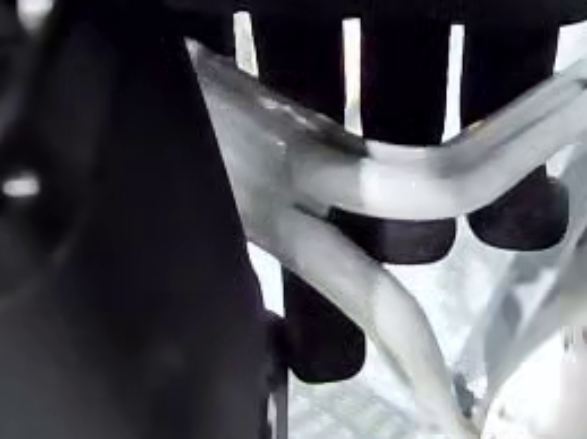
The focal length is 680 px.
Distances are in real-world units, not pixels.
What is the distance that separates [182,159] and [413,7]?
0.026 metres

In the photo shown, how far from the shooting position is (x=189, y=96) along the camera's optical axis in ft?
0.208

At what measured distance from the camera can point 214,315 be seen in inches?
2.71

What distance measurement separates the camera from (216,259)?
68 millimetres

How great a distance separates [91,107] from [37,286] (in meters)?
0.013

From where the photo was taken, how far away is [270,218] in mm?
95

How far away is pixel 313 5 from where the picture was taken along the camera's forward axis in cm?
6.4

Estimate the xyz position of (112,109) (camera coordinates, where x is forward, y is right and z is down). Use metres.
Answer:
(0.053, -0.013, -0.008)

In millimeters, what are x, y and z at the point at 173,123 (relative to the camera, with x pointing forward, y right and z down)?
(61, -10, -8)

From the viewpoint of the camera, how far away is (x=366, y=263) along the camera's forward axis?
10.0 cm

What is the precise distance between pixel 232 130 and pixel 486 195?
1.39 inches

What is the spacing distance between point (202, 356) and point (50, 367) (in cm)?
1.5

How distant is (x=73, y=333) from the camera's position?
0.055m

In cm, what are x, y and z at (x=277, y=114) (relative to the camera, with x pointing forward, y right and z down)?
(8.8, -0.2, -1.3)

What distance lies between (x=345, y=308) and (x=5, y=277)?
6.0 centimetres

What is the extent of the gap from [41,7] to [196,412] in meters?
0.038

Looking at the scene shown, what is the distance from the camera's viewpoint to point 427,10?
66 millimetres

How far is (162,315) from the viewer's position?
0.061 metres
